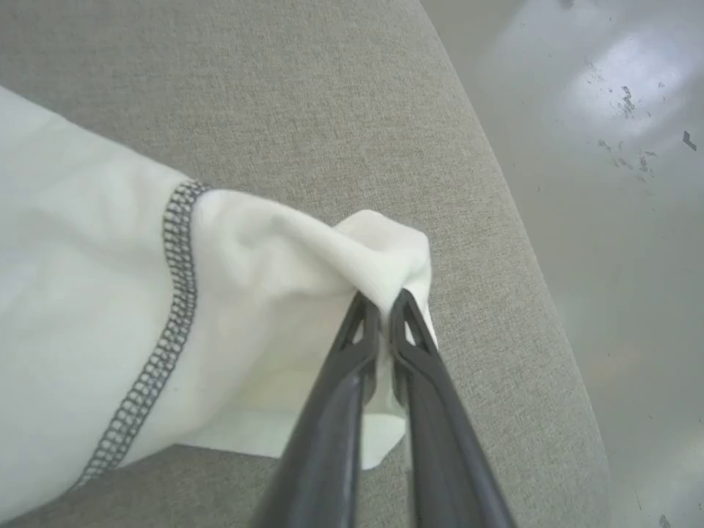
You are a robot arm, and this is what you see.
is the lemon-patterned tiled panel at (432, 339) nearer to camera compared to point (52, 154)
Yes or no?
Not visible
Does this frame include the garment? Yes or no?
Yes
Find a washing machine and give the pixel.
Not in frame
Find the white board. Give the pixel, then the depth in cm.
Not in this picture
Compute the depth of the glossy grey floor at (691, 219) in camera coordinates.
75.9 cm
